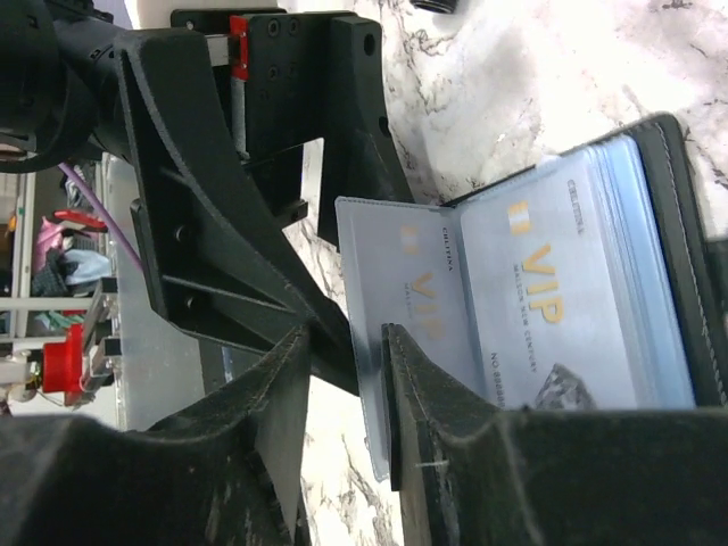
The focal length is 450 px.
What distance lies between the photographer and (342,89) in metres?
0.182

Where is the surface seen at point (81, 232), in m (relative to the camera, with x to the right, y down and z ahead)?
(-1.293, -0.197, 1.993)

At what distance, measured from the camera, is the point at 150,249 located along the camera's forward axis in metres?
0.148

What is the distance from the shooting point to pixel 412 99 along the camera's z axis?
224mm

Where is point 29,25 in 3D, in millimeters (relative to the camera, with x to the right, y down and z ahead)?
(-121, -90, 158)

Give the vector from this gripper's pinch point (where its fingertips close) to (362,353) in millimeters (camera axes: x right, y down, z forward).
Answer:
(4, 6, -2)

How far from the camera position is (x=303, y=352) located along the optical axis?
11.7cm

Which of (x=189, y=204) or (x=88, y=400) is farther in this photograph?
(x=88, y=400)

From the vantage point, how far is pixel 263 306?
0.501 ft

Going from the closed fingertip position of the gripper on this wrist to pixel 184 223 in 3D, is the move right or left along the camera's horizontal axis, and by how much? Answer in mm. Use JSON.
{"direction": "left", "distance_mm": 56}

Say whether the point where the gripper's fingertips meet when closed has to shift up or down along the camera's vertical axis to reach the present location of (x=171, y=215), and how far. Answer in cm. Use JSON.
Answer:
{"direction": "up", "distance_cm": 3.9}

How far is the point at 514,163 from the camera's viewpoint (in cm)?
17.8

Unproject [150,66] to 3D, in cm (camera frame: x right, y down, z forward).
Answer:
(-5.5, -5.3, 11.1)

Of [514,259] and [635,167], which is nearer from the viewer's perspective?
[635,167]

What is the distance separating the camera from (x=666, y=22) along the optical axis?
0.137 m

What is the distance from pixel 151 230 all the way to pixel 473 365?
12.6 cm

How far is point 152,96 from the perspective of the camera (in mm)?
113

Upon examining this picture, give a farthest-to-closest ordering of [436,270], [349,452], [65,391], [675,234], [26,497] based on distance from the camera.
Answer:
1. [65,391]
2. [349,452]
3. [436,270]
4. [675,234]
5. [26,497]

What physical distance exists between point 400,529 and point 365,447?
18.0cm

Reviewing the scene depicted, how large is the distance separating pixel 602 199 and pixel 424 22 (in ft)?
0.447

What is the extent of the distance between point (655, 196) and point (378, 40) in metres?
0.119

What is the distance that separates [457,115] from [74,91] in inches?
6.30

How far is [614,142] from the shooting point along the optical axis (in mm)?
144

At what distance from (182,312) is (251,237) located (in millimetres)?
54

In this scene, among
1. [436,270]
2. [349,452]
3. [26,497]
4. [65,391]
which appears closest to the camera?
[26,497]

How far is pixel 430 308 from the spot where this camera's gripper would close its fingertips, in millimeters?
37

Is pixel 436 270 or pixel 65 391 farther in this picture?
pixel 65 391
